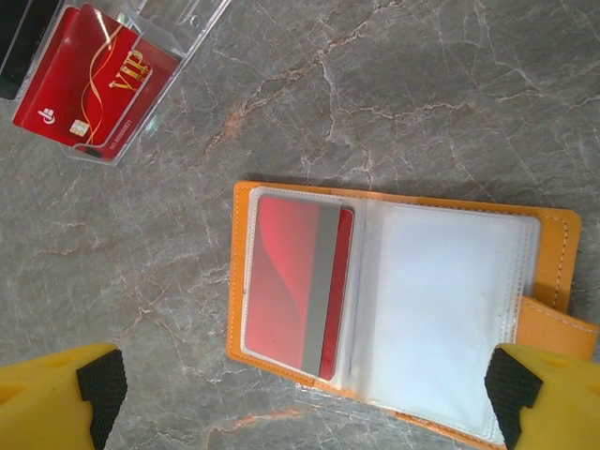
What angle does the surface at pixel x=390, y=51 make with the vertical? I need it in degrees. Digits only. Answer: 90
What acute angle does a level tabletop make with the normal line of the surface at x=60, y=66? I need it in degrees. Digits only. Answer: 27
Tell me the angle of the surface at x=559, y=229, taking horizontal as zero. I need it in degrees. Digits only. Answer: 9
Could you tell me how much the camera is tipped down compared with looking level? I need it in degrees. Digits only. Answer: 61
